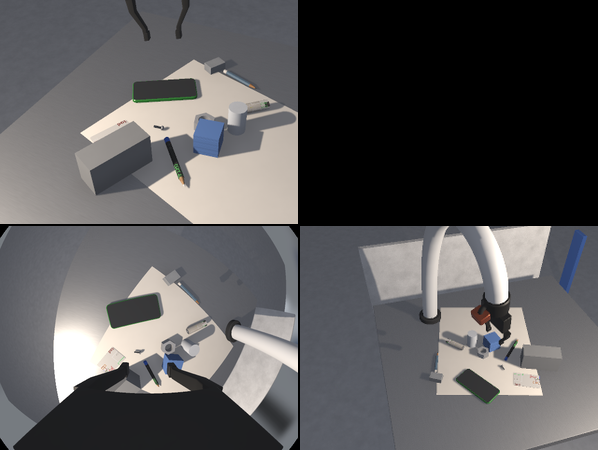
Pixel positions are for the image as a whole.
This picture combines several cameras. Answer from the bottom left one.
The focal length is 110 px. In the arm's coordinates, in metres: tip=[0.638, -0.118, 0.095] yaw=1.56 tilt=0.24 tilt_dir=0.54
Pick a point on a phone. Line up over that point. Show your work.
Phone: pixel (133, 310)
Going straight down, the gripper lands at: (139, 334)
Offset right in the image: about -0.017 m
Offset up in the image: about 0.067 m
Image right, in the arm's axes = (cos(yaw), sin(yaw)) = (cos(1.56), sin(1.56)) = (0.011, 1.000)
Image up, in the arm's axes = (-sin(yaw), cos(yaw)) = (-1.000, 0.011)
Move = offset right * image right + offset up * image up = -0.017 * (0.011, 1.000) + 0.067 * (-1.000, 0.011) = (-0.067, -0.016) m
New position = tip + move = (0.638, -0.118) + (-0.067, -0.016) = (0.571, -0.134) m
Length of the move = sqrt((-0.067)^2 + (-0.016)^2) = 0.069 m
Lined up already (within 0.02 m)? 0.069 >= 0.02, so no
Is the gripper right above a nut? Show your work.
Nut: pixel (170, 348)
Going straight down, the gripper lands at: (139, 334)
Offset right in the image: about 0.090 m
Offset up in the image: about -0.045 m
Image right, in the arm's axes = (cos(yaw), sin(yaw)) = (cos(1.56), sin(1.56)) = (0.011, 1.000)
Image up, in the arm's axes = (-sin(yaw), cos(yaw)) = (-1.000, 0.011)
Move = offset right * image right + offset up * image up = 0.090 * (0.011, 1.000) + (-0.045) * (-1.000, 0.011) = (0.046, 0.090) m
New position = tip + move = (0.638, -0.118) + (0.046, 0.090) = (0.684, -0.028) m
Length of the move = sqrt(0.046^2 + 0.090^2) = 0.101 m
Lined up (within 0.02 m)? 0.101 >= 0.02, so no
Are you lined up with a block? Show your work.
Block: pixel (172, 359)
Going straight down, the gripper lands at: (139, 334)
Offset right in the image: about 0.087 m
Offset up in the image: about -0.064 m
Image right, in the arm's axes = (cos(yaw), sin(yaw)) = (cos(1.56), sin(1.56)) = (0.011, 1.000)
Image up, in the arm's axes = (-sin(yaw), cos(yaw)) = (-1.000, 0.011)
Move = offset right * image right + offset up * image up = 0.087 * (0.011, 1.000) + (-0.064) * (-1.000, 0.011) = (0.065, 0.086) m
New position = tip + move = (0.638, -0.118) + (0.065, 0.086) = (0.703, -0.032) m
Length of the move = sqrt(0.065^2 + 0.086^2) = 0.108 m
Lined up (within 0.02 m)? 0.108 >= 0.02, so no
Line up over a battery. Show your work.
Battery: pixel (196, 327)
Going straight down, the gripper lands at: (139, 334)
Offset right in the image: about 0.168 m
Offset up in the image: about 0.025 m
Image right, in the arm's axes = (cos(yaw), sin(yaw)) = (cos(1.56), sin(1.56)) = (0.011, 1.000)
Image up, in the arm's axes = (-sin(yaw), cos(yaw)) = (-1.000, 0.011)
Move = offset right * image right + offset up * image up = 0.168 * (0.011, 1.000) + 0.025 * (-1.000, 0.011) = (-0.023, 0.168) m
New position = tip + move = (0.638, -0.118) + (-0.023, 0.168) = (0.615, 0.050) m
Length of the move = sqrt((-0.023)^2 + 0.168^2) = 0.170 m
Lined up already (within 0.02 m)? 0.170 >= 0.02, so no
